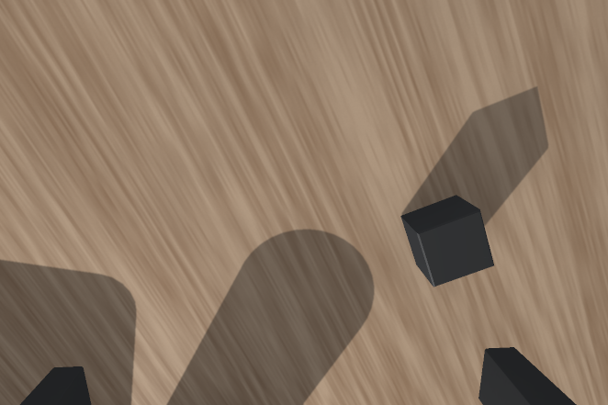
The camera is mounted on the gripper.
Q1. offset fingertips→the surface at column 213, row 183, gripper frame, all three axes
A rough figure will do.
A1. Approximately 1 inch to the left, 1 inch up and 6 inches forward.

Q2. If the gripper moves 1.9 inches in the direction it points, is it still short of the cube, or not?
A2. yes

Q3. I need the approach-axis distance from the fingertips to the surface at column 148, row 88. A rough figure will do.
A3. 6 inches forward.

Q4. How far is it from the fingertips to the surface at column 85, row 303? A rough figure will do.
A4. The fingertips are 8 inches from the surface at column 85, row 303.

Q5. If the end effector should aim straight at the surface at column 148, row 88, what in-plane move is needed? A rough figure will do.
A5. Jog 3 inches to the left and 3 inches up.

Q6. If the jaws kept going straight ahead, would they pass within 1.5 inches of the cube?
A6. no

